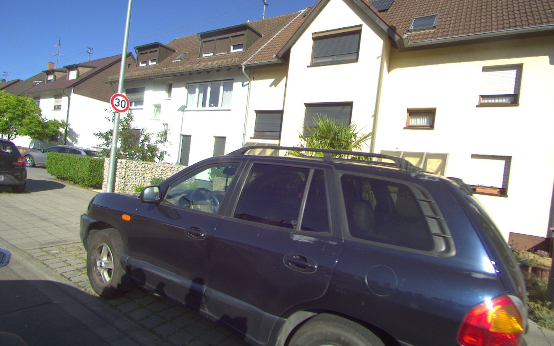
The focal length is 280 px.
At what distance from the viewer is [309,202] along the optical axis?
76.7 inches

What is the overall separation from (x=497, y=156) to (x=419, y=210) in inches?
383

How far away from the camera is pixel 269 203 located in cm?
218

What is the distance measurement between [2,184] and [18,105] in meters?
18.6

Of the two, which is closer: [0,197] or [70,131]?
[0,197]

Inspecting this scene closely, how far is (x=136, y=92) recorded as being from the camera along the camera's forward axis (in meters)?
19.4

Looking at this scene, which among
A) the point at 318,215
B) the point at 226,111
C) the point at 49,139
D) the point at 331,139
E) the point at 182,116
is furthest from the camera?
the point at 49,139

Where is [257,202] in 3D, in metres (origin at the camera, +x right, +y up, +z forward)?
(-0.16, -0.16, 2.17)

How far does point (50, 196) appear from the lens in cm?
827

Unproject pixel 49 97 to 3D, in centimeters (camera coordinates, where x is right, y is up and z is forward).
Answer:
(-2171, 757, 2699)

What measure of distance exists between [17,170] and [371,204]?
10031 millimetres

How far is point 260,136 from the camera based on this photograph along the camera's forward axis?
46.1 ft

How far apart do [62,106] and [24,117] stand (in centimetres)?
426

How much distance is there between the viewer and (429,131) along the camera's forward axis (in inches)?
395

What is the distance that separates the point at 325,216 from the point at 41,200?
8.11 meters

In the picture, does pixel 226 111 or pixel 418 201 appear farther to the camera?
pixel 226 111

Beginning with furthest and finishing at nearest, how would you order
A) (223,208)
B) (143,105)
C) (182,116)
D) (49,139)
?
1. (49,139)
2. (143,105)
3. (182,116)
4. (223,208)

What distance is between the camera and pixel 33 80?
3642 centimetres

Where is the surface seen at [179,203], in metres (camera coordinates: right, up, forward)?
(-0.96, -0.22, 2.78)

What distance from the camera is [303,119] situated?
458 inches

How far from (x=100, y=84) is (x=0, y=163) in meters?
22.1

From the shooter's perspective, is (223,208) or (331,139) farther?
(331,139)

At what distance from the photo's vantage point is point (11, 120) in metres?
21.7
